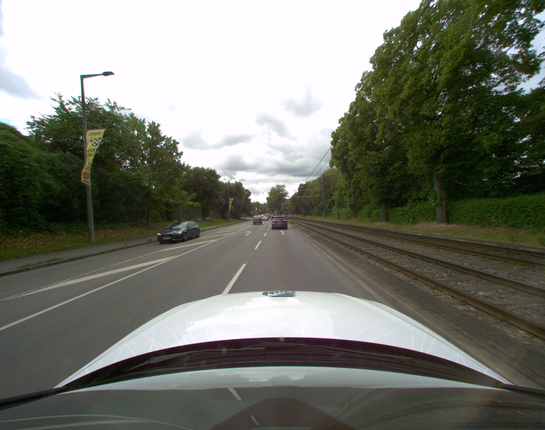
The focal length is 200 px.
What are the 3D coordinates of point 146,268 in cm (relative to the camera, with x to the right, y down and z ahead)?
(-416, 172, 652)

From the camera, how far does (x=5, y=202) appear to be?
1038 cm

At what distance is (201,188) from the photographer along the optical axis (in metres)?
41.0

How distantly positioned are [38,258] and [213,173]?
39.0 m

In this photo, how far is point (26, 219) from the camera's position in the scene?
1102 centimetres

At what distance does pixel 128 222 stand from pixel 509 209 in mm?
28906

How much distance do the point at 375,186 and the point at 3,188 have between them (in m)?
25.7

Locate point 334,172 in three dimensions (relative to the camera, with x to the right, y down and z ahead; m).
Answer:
(16.78, -11.78, 58.60)

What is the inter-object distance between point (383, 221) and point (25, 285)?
2458 cm

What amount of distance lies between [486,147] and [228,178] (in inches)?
2227

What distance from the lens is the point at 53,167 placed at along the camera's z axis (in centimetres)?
1224

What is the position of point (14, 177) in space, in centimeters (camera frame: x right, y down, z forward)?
(-1324, -181, 1033)

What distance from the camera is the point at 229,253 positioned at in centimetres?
858

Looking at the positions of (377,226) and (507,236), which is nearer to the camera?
(507,236)

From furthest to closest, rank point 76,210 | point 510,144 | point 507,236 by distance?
point 76,210 > point 510,144 > point 507,236

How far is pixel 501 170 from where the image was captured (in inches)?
448

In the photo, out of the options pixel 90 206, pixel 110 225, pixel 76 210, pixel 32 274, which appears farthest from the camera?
pixel 110 225

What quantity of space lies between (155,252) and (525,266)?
1339cm

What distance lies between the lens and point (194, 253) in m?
8.66

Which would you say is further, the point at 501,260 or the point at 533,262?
the point at 501,260

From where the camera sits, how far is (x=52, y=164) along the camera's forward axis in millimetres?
12057

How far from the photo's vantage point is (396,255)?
798 cm

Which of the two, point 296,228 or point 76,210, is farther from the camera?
point 296,228
